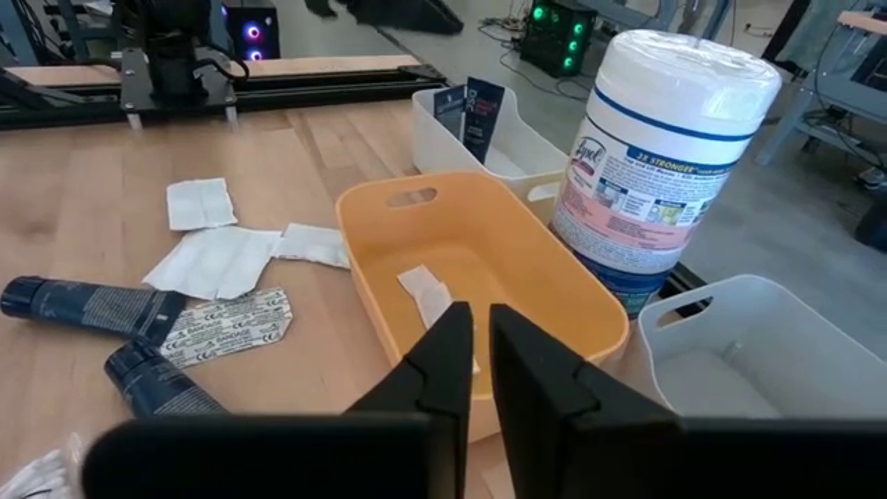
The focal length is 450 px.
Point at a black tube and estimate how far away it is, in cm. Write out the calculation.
Location: (128, 312)
Edge pixels: (89, 327), (94, 284)
Apparent size = √((94 - 89)² + (327 - 284)²) = 43 px
True size ≈ 3.1 cm
Depth = focal length · true size / apparent size = 450 · 3.1 / 43 = 32.4 cm
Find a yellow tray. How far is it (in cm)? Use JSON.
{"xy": [466, 233], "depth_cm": 41.6}
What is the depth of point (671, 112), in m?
0.26
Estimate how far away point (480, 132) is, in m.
0.52
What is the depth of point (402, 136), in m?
0.60
